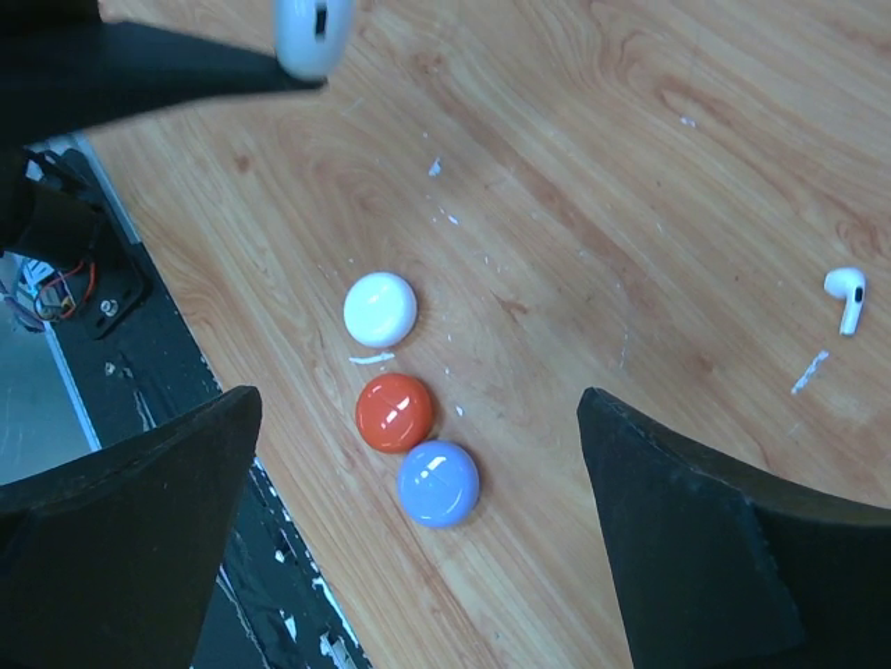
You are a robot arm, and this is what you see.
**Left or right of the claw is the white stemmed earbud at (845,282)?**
Right

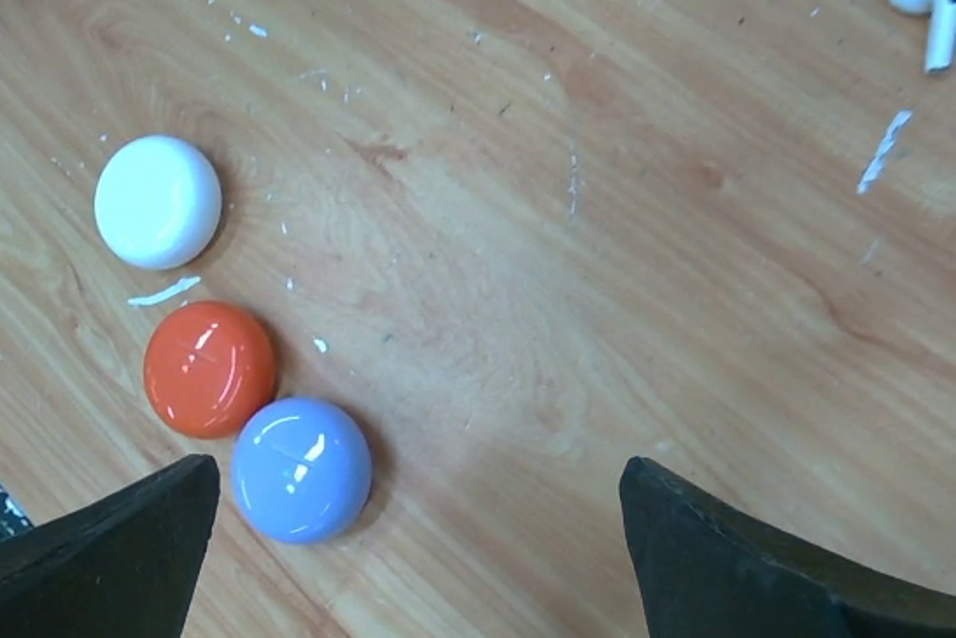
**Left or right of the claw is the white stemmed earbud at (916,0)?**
Right

